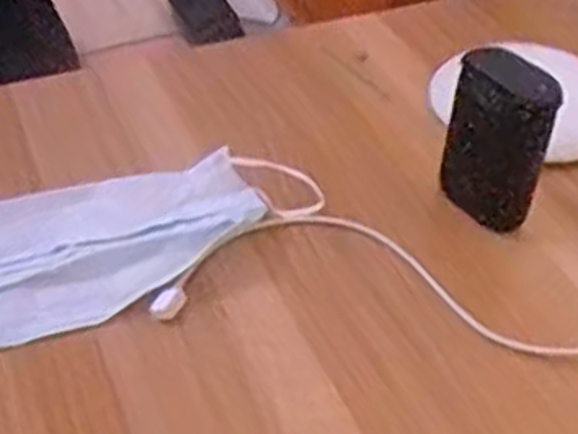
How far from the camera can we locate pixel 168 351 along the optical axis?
452 mm

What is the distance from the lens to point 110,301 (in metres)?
0.468

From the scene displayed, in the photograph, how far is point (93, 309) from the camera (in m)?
0.465

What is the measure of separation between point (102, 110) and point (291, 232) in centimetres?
15.5

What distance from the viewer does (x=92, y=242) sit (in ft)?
1.606

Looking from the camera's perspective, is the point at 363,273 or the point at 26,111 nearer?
the point at 363,273

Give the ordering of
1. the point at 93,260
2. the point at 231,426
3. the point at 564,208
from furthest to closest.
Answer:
the point at 564,208, the point at 93,260, the point at 231,426

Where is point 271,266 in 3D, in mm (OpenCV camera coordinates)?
(-9, 25, 496)

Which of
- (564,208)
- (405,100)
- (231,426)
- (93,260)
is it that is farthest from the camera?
(405,100)

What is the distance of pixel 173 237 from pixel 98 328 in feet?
0.219

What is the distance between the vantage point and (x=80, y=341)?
1.489 ft

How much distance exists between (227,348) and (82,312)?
73mm

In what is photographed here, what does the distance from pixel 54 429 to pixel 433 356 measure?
17.6cm

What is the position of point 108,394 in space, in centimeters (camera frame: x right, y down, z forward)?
(-8.1, 7.9, 43.4)

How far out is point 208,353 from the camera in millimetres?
453

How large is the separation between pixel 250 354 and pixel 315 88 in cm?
21.9

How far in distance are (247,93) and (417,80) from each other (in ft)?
0.360

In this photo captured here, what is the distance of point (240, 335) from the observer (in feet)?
1.514

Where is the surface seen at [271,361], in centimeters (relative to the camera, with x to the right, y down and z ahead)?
(-0.8, 6.6, 45.2)

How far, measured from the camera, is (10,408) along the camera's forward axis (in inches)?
16.55

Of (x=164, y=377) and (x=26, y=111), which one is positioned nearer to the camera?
(x=164, y=377)

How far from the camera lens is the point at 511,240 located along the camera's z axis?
20.81 inches

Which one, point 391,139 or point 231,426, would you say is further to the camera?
point 391,139
